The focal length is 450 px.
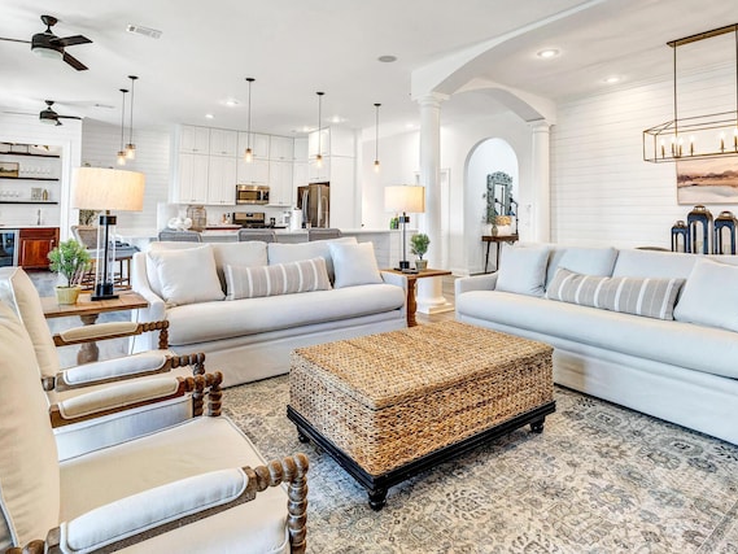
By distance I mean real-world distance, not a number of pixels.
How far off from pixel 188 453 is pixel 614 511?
158 centimetres

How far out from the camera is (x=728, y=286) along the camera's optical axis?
253cm

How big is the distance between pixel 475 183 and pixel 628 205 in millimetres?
3246

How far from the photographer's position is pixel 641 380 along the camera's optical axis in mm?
2561

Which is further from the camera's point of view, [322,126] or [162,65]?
[322,126]

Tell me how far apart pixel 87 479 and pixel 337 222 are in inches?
304

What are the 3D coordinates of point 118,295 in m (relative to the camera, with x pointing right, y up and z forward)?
(-1.63, -0.12, 2.92)

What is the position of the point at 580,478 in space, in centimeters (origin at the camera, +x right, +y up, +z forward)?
(92, -88, 195)

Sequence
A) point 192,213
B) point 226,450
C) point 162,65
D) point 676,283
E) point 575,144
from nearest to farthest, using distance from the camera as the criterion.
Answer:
1. point 226,450
2. point 676,283
3. point 162,65
4. point 575,144
5. point 192,213

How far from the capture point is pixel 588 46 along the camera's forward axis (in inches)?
180

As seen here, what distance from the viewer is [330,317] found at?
350cm

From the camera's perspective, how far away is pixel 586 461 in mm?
2085

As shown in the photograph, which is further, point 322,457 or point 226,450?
point 322,457

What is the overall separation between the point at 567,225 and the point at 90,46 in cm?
637

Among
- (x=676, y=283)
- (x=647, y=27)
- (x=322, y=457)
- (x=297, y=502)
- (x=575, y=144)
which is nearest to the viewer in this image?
(x=297, y=502)

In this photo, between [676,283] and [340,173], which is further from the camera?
[340,173]

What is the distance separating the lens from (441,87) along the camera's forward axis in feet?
16.8

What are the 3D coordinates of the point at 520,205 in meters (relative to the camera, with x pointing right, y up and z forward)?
(2.54, 1.20, 7.46)

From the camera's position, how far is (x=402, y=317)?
4.04 metres

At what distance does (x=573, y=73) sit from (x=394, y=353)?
4.84 m

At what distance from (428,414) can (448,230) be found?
7.08 m

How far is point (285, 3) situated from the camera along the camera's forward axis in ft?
12.3

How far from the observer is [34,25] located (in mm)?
4221
